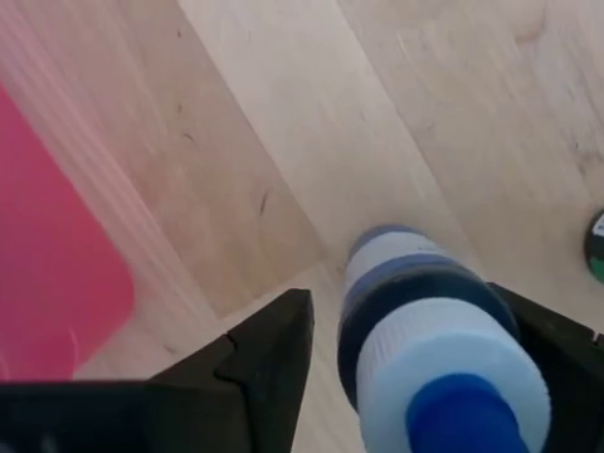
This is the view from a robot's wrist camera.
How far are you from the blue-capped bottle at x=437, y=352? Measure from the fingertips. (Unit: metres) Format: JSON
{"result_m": 0.054}

